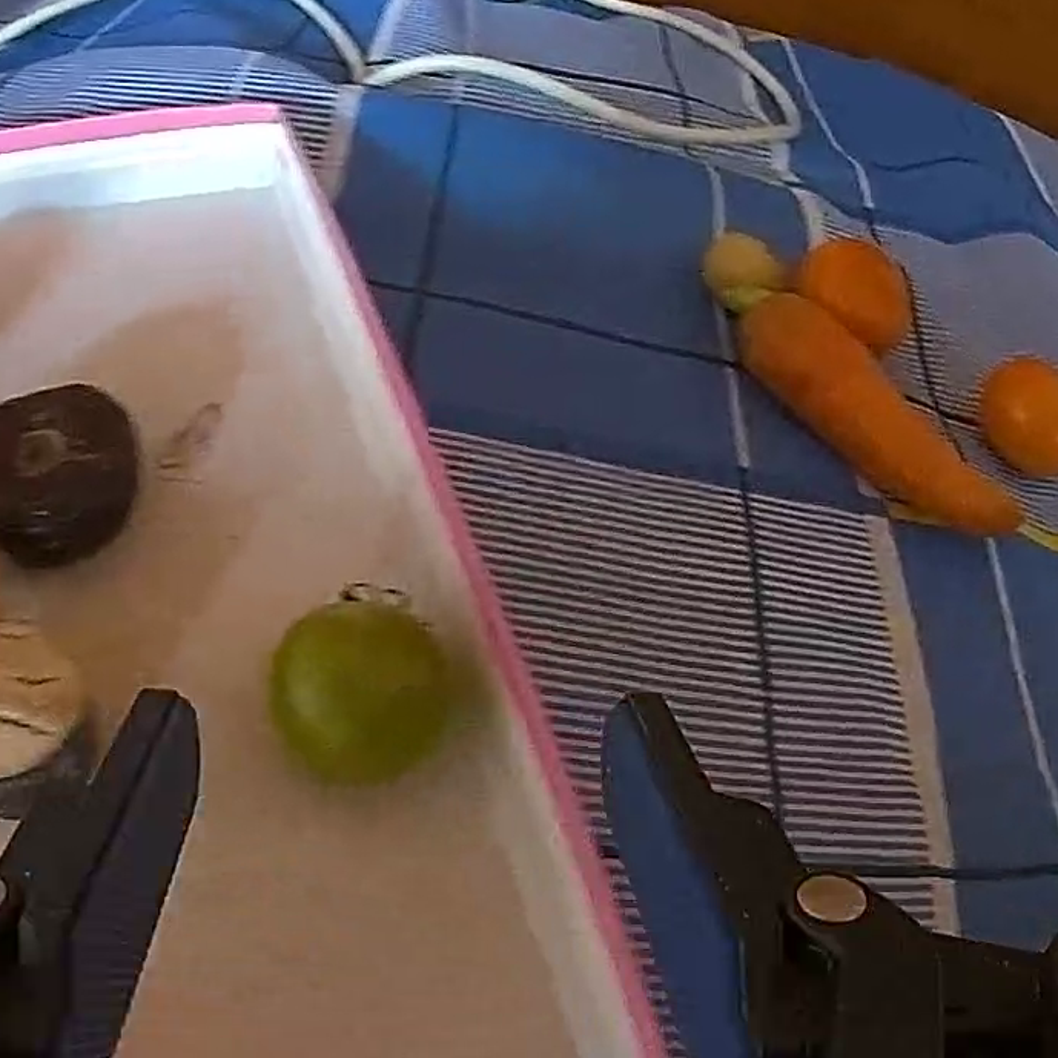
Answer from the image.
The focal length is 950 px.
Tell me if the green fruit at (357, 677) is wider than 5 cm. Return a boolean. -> false
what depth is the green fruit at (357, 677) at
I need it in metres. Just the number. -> 0.159
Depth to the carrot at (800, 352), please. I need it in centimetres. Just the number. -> 25.0
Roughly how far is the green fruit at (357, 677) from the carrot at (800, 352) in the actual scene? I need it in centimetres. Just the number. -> 16.7
